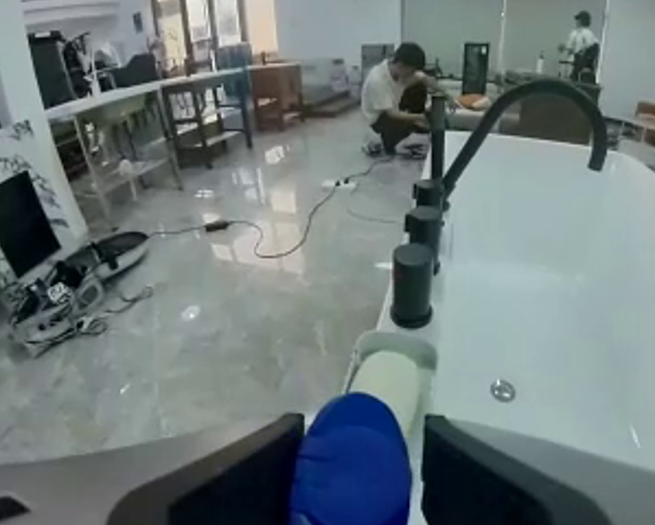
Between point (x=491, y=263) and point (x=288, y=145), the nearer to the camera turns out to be point (x=491, y=263).
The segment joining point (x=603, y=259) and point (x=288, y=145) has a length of 9.4 ft.
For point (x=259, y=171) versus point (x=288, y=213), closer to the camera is point (x=288, y=213).
